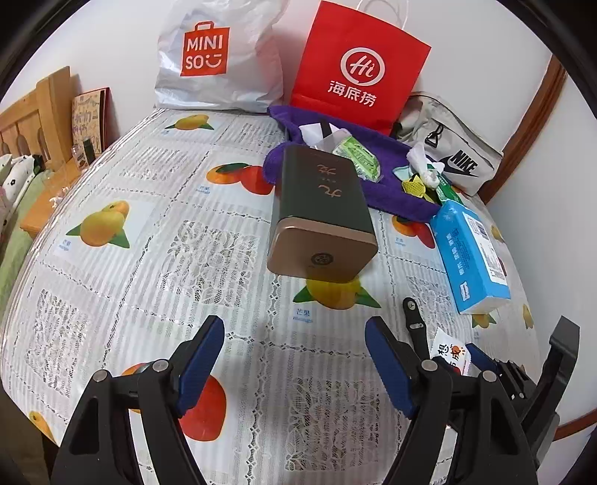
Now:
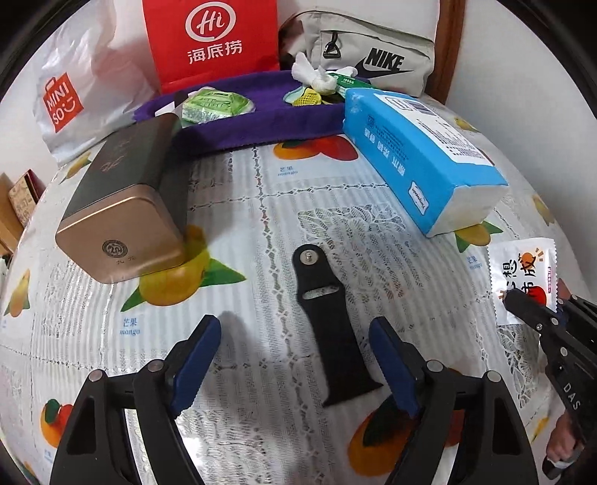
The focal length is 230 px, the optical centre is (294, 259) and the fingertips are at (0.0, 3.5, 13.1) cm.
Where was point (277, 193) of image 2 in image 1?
[395, 256]
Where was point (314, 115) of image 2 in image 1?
[422, 208]
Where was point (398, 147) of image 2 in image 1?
[466, 258]
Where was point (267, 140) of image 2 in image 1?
[390, 211]
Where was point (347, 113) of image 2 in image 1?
[440, 215]
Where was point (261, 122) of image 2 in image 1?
[393, 199]
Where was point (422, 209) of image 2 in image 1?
[464, 298]
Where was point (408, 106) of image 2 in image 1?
[477, 229]
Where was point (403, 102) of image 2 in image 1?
[475, 224]
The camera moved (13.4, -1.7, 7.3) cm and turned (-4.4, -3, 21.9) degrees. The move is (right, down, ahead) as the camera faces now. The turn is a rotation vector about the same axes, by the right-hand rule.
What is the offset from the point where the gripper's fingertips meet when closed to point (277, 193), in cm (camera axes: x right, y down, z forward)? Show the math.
In image 1: (395, 256)
Lens distortion: too large to triangulate
Depth by eye ≈ 17.4 cm
Right of the camera ≈ -1.3 cm
Down from the camera ≈ -5.2 cm
From the fingertips = (right, down, depth) - fingertips = (-1.3, -5.2, 17.4) - (0.0, 3.5, 13.1) = (-1.3, -8.7, 4.3) cm
Would the fingertips close on that exact spot? no
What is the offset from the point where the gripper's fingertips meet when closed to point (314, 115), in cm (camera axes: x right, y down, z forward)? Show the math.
In image 1: (422, 208)
Lens distortion: too large to triangulate
Depth by eye ≈ 19.6 cm
Right of the camera ≈ 2.0 cm
Down from the camera ≈ -14.4 cm
From the fingertips = (right, down, depth) - fingertips = (2.0, -14.4, 19.6) - (0.0, 3.5, 13.1) = (2.0, -17.9, 6.5) cm
Would the fingertips close on that exact spot? no
